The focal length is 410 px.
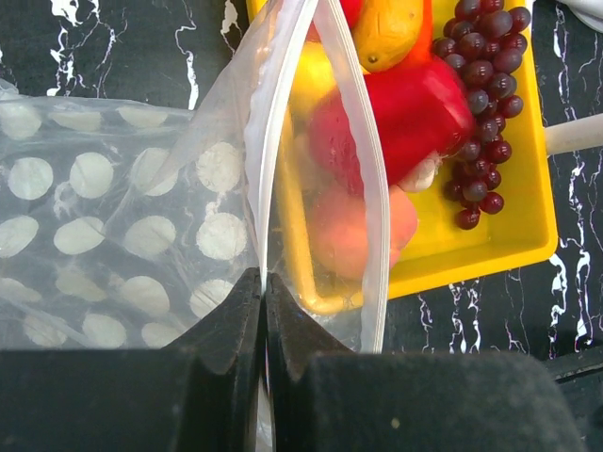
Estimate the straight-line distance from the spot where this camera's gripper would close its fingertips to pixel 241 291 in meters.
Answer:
0.03

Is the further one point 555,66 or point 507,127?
point 555,66

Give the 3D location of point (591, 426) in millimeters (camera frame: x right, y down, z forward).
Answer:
(323, 224, 476)

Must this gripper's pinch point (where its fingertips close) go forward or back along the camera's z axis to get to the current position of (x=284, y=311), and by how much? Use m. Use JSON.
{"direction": "back", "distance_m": 0.048}

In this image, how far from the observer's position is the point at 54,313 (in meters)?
0.27

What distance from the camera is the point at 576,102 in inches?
18.97

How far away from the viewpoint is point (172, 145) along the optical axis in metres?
0.31

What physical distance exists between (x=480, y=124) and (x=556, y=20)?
23.1 centimetres

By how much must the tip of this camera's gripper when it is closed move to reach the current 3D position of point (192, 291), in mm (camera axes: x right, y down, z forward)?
(-66, 29, 145)

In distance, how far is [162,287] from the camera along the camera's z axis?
29.0 centimetres

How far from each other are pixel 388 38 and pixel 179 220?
212mm

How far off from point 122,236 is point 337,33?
214mm

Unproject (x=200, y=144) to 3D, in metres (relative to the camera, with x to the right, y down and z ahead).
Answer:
(-0.078, -0.063, 0.309)

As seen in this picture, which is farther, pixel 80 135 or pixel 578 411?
pixel 578 411

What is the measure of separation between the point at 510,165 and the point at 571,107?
0.16 m

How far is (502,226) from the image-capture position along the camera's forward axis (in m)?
0.40

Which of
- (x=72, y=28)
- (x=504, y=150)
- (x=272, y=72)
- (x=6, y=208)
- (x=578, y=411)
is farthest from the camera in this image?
(x=578, y=411)

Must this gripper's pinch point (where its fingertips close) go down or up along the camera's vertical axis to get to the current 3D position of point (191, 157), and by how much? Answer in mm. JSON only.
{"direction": "up", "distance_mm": 71}

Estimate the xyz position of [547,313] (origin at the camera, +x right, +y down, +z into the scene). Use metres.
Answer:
(0.264, 0.094, 0.456)

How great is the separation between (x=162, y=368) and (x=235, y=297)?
0.08m

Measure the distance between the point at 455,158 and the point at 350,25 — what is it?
157mm

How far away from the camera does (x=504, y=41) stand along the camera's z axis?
351 mm

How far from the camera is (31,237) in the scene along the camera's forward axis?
26.7 cm

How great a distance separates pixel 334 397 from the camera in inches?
1.23

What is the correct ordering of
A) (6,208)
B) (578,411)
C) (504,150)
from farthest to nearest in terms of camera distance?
(578,411) → (504,150) → (6,208)

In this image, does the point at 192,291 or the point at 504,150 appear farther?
the point at 504,150

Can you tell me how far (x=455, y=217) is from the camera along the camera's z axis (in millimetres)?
405
